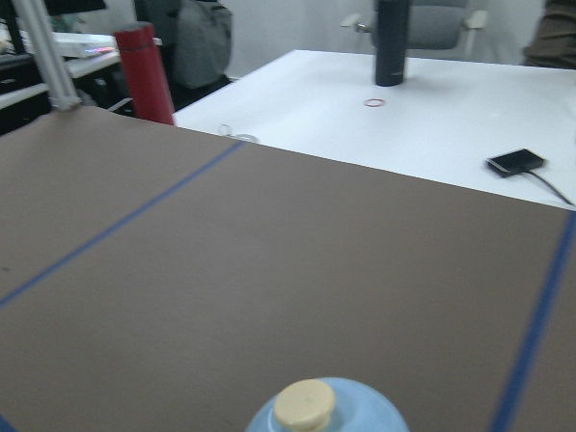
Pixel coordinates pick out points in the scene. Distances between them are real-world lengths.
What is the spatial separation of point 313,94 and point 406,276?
0.695 metres

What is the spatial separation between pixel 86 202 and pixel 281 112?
0.503 meters

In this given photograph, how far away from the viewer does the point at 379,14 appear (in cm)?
90.7

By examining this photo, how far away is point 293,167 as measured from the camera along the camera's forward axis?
0.546 meters

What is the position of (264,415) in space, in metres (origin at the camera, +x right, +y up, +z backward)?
(-0.009, -0.075, -0.169)

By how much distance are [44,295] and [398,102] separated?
728mm

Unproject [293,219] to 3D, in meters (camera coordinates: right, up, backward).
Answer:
(0.006, -0.003, -0.459)

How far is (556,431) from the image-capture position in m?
0.256

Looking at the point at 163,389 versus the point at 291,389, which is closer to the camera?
the point at 291,389

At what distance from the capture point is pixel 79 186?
1.880 feet

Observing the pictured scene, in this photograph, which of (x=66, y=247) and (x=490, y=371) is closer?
(x=490, y=371)

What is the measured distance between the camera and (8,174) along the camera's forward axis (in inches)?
24.86

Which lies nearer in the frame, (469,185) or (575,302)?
(575,302)

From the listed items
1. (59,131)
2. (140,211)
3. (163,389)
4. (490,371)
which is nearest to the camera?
(490,371)

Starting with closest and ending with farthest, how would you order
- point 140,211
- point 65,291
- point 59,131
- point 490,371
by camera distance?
point 490,371 < point 65,291 < point 140,211 < point 59,131

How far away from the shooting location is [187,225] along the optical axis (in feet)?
1.554

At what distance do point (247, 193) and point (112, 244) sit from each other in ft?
0.502

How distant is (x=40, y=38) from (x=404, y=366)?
2.547ft

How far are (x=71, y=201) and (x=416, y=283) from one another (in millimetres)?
415

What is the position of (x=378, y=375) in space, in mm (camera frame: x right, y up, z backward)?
(61, -108, -301)

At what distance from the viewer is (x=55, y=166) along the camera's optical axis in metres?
0.632

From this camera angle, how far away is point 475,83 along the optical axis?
3.073ft

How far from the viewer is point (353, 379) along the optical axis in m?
0.301
